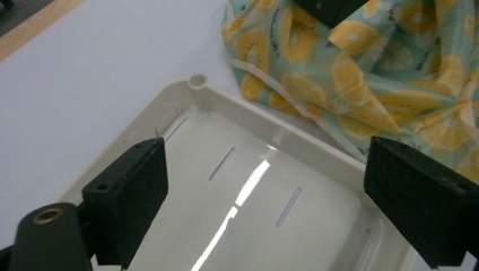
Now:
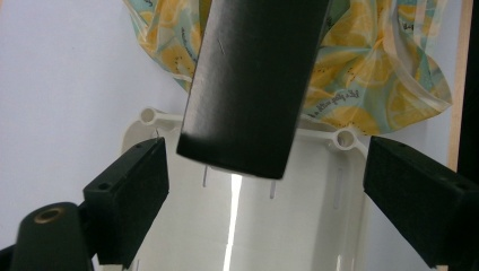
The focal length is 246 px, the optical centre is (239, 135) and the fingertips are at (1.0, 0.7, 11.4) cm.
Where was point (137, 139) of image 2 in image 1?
[169, 104]
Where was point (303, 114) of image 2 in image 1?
[352, 145]
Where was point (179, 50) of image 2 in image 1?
[259, 36]
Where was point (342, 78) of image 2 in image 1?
[411, 124]
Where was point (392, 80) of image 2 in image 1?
[467, 147]
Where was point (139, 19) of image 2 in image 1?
[232, 11]
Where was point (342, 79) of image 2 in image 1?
[411, 125]
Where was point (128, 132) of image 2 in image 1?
[167, 90]
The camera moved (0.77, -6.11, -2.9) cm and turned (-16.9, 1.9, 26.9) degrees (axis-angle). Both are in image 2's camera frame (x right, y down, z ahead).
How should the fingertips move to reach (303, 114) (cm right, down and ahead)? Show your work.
Same point in image 1: (352, 145)
Lens distortion: small
Without the rotation = (352, 145) rotated by (16.9, -1.9, -26.9) degrees = (324, 20)
Parallax in y = 20 − 114 = -94 px
Pixels from centre = 20 − 135 = -115 px
Depth = (focal length × move down − pixels from centre × move ahead) ÷ parallax = (246 × (-6.11) − (-115) × (-2.9)) ÷ (-94) = (-1503.06 − 333.5) ÷ (-94) = -1836.56 ÷ (-94) = 19.5 cm
Right of the camera = (x − centre x) × depth ÷ focal length = (303 − 239) × 19.5 ÷ 246 = 5.1 cm
Down from the camera = (y − centre y) × depth ÷ focal length = (114 − 135) × 19.5 ÷ 246 = -1.7 cm
From the fingertips = (right, down, depth) − fingertips = (5.1, -1.7, 19.5) − (1.0, 0.7, 11.4) = (4.1, -2.4, 8.1) cm
If I closed now, would that point be between the fingertips? no
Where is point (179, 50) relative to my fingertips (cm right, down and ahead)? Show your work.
Same point in image 1: (259, 36)
Lens distortion: small
Without the rotation = (259, 36) rotated by (16.9, -1.9, -26.9) degrees = (179, -56)
Parallax in y = -56 − 50 = -106 px
Pixels from centre = -56 − 135 = -191 px
Depth = (focal length × move down − pixels from centre × move ahead) ÷ parallax = (246 × (-6.11) − (-191) × (-2.9)) ÷ (-106) = (-1503.06 − 553.9) ÷ (-106) = -2056.96 ÷ (-106) = 19.4 cm
Right of the camera = (x − centre x) × depth ÷ focal length = (179 − 239) × 19.4 ÷ 246 = -4.7 cm
Down from the camera = (y − centre y) × depth ÷ focal length = (50 − 135) × 19.4 ÷ 246 = -6.7 cm
From the fingertips = (right, down, depth) − fingertips = (-4.7, -6.7, 19.4) − (1.0, 0.7, 11.4) = (-5.7, -7.4, 8.0) cm
If I closed now, would that point be between the fingertips? no
